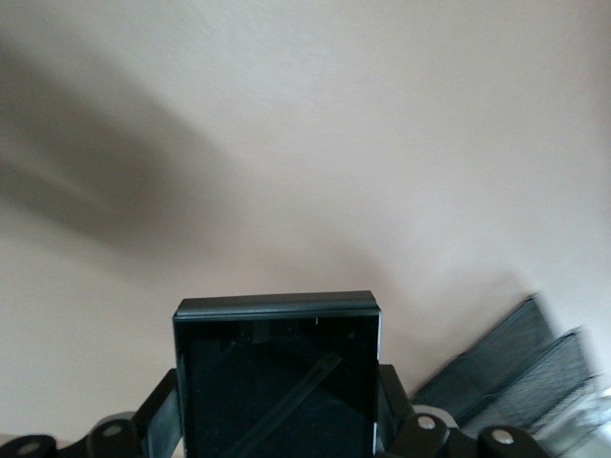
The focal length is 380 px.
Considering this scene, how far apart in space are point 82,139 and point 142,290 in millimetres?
115

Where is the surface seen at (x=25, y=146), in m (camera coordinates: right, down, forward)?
(-0.146, -0.043, 0.199)

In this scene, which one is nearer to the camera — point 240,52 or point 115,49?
point 115,49

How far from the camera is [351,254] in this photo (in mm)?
338

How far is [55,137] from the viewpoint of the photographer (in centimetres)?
20.2

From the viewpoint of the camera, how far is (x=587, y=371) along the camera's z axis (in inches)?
22.98

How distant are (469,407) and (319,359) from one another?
1.616 ft

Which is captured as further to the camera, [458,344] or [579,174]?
[458,344]

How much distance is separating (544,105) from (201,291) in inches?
13.01

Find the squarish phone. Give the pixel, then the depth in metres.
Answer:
(276, 389), 0.133 metres

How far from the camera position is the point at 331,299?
136 millimetres

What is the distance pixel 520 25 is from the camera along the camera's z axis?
277mm

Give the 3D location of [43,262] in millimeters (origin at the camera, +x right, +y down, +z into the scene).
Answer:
(-162, 21, 236)

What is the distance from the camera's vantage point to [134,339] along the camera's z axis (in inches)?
11.62

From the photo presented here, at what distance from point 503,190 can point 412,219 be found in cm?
10.7

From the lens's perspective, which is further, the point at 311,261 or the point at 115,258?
the point at 311,261

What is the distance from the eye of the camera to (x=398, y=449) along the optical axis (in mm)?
94

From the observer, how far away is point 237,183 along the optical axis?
0.258 m
